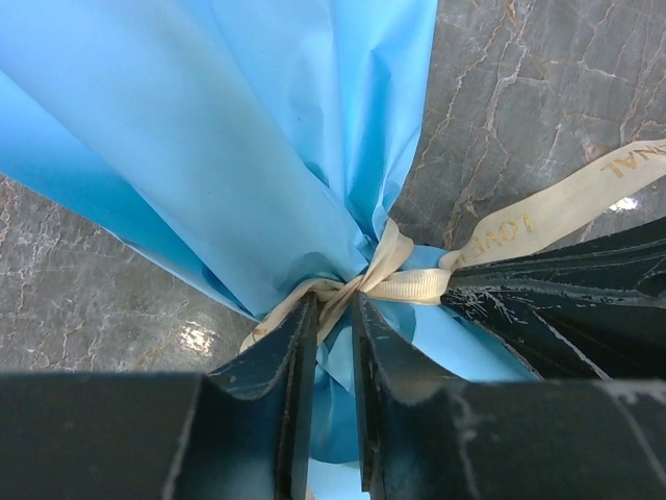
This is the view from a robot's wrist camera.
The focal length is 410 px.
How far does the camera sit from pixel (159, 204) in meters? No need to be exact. 0.12 m
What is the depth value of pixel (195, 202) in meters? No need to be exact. 0.12 m
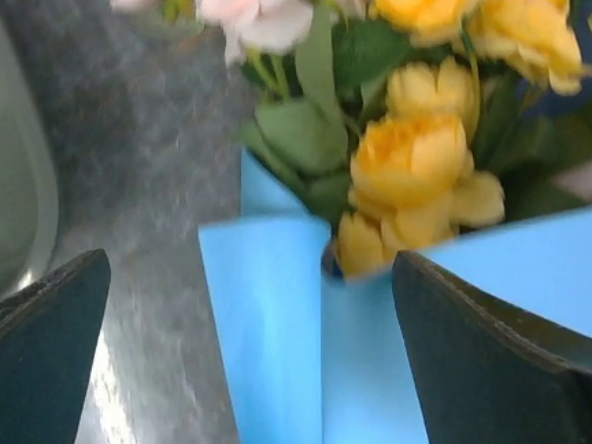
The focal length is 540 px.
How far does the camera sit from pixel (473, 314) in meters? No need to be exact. 0.10 m
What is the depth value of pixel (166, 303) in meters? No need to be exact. 0.28 m
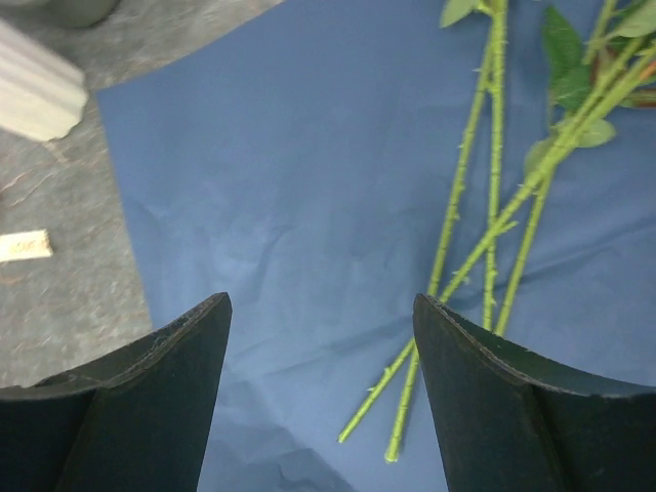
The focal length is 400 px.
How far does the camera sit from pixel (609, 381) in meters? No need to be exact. 0.07 m
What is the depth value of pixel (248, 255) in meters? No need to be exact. 0.31 m
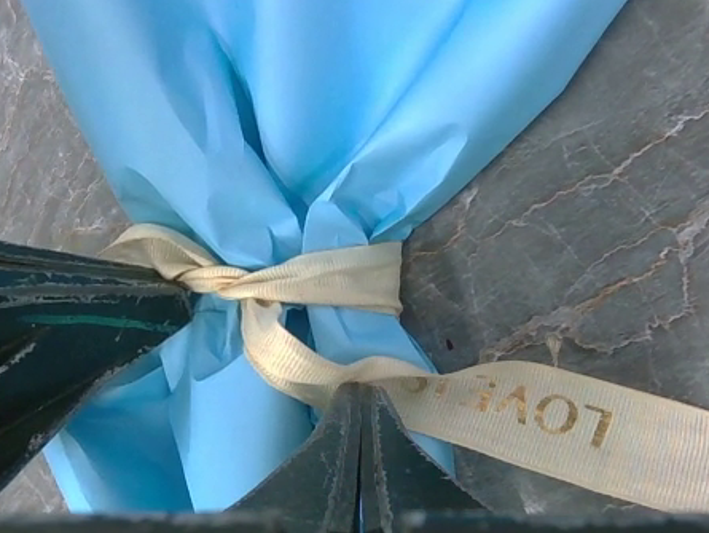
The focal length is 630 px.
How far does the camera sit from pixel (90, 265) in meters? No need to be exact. 0.14 m
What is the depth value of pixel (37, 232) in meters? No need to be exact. 0.26 m
